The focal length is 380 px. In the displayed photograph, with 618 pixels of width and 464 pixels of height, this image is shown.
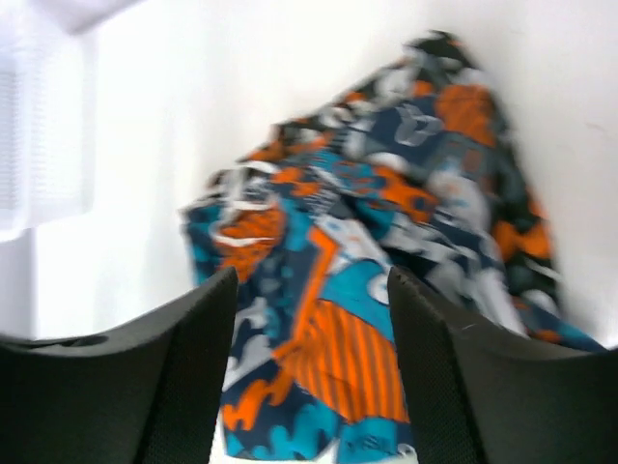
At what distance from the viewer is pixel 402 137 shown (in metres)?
0.284

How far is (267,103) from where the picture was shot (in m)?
0.429

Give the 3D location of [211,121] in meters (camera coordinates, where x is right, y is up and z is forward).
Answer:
(-0.121, 0.144, 0.479)

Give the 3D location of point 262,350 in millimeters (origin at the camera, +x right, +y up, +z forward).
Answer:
(-42, -107, 351)

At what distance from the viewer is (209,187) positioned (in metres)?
0.477

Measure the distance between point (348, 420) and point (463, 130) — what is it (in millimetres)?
242

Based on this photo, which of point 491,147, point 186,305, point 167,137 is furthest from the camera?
point 167,137

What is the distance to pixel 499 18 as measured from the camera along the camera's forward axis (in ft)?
0.991

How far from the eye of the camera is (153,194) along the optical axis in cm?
54.0

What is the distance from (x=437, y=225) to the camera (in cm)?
26.5

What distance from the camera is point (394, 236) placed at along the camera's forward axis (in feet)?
0.905

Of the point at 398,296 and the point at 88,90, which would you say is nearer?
the point at 398,296

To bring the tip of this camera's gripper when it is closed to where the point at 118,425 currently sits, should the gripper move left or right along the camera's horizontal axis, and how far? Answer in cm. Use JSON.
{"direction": "left", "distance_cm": 3.1}

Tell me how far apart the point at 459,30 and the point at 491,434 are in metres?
0.342

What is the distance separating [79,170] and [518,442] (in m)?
0.664

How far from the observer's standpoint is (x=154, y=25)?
551 millimetres

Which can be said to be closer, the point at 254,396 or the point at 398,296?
the point at 398,296

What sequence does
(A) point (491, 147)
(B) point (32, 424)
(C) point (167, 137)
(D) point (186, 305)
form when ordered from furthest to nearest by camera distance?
(C) point (167, 137)
(A) point (491, 147)
(D) point (186, 305)
(B) point (32, 424)

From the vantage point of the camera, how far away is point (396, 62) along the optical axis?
346 mm

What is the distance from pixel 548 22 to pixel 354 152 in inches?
6.91

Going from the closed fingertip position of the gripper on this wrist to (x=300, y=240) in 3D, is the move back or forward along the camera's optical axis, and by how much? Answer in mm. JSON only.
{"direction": "forward", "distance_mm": 168}

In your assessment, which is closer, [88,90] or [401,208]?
[401,208]

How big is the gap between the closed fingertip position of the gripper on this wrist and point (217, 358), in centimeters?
4.6

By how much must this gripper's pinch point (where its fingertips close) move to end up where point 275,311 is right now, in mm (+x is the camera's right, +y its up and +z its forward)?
(-28, -53, 196)

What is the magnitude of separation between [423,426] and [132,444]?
0.075 metres

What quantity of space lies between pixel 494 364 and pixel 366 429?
0.270 metres

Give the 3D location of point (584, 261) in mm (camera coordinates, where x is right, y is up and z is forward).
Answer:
(197, -19, 264)
